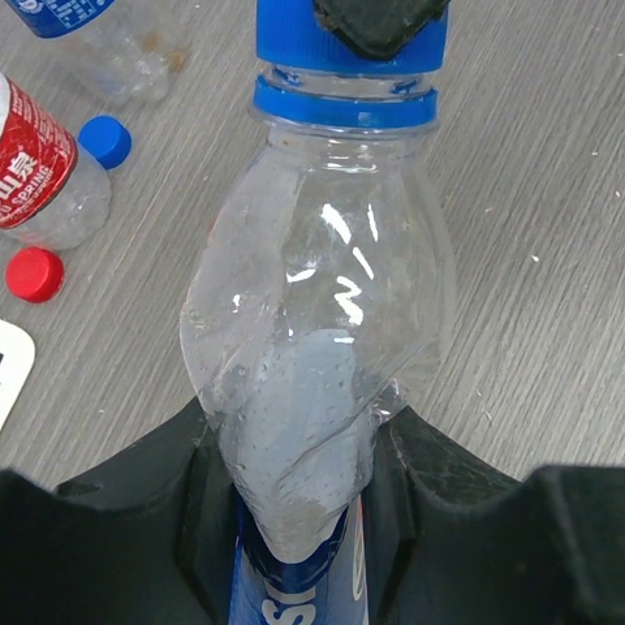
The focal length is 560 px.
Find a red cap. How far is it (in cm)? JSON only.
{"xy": [34, 272], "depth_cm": 31.7}
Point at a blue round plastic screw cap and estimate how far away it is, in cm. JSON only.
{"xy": [103, 136], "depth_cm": 33.0}
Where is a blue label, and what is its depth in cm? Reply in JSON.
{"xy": [310, 593], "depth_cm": 10.8}
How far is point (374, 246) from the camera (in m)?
0.088
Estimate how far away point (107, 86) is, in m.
0.325
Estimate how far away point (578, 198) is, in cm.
26.9
